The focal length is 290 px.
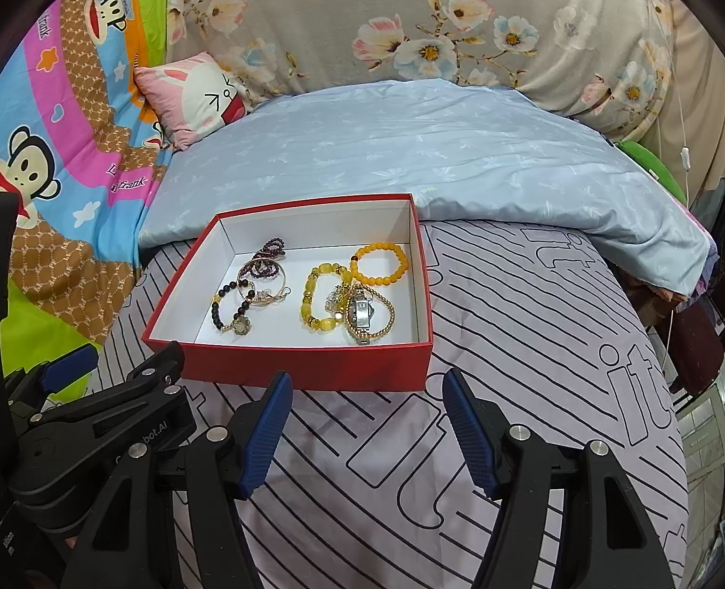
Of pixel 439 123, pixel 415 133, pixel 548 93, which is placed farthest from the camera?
pixel 548 93

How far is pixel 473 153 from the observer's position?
0.435 meters

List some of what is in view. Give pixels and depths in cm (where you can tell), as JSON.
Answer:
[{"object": "gold bangle", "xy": [264, 284]}, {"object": "yellow chunky bracelet", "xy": [316, 300]}, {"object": "dark bead bracelet", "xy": [227, 312]}, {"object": "orange bead bracelet", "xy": [380, 265]}, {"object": "watch", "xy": [361, 314], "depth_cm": 24.7}, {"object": "red box", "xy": [314, 371], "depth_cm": 19.2}]

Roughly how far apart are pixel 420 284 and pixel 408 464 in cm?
13.6

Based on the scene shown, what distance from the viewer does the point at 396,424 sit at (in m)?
0.196

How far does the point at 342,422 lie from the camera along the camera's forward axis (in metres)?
0.201

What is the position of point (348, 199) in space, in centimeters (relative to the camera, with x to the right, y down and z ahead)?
(-1.5, -9.9, 29.4)

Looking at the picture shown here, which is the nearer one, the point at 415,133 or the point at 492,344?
the point at 492,344

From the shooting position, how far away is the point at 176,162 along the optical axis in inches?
23.20

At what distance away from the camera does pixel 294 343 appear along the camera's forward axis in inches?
9.97

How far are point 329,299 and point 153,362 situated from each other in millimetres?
182

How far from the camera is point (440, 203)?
333mm

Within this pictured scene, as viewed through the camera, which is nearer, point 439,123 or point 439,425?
point 439,425

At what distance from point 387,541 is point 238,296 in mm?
270

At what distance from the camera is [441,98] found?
72.6 cm

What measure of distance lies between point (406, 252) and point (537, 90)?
0.991 m

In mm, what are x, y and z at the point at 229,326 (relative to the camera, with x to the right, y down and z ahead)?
(-132, 31, 268)

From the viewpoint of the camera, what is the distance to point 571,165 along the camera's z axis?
416 mm
